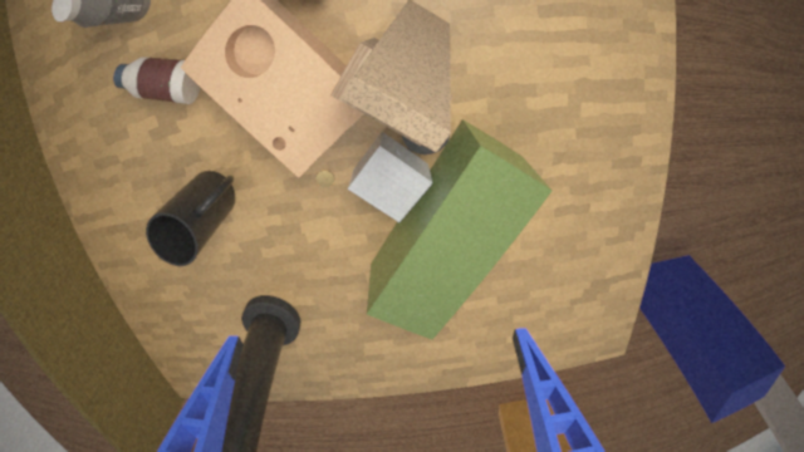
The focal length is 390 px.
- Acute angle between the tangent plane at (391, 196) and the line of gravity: 90 degrees
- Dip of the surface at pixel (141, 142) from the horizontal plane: 0 degrees
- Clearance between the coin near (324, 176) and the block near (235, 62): 0.021 m
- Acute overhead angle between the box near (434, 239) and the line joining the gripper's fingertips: 59 degrees
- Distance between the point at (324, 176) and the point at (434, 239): 0.157 m
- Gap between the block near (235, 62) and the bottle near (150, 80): 0.008 m
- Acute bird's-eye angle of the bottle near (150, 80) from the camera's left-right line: 13 degrees
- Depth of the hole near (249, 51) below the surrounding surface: 0.024 m
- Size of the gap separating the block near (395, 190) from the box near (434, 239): 0.005 m
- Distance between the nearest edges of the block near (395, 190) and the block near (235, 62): 0.035 m
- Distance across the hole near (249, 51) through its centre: 0.050 m
